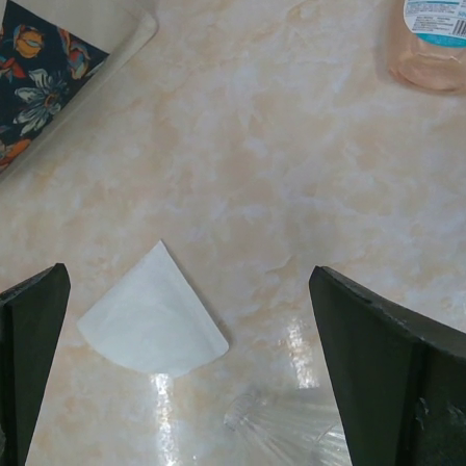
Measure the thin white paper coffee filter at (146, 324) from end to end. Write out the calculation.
Physical span ≈ 10.2 cm
Opposite edges: (119, 283), (179, 376)
Apparent span = √((179 − 119)² + (376 − 283)²) = 111 px
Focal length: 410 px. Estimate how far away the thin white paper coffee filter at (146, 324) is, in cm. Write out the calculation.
Distance = focal length × physical span / apparent span = 410 × 10.2 / 111 = 37.7 cm
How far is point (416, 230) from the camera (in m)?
0.291
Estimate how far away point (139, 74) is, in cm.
42.4
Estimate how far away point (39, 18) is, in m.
0.328
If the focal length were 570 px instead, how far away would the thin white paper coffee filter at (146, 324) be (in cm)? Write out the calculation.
Distance = focal length × physical span / apparent span = 570 × 10.2 / 111 = 52.4 cm
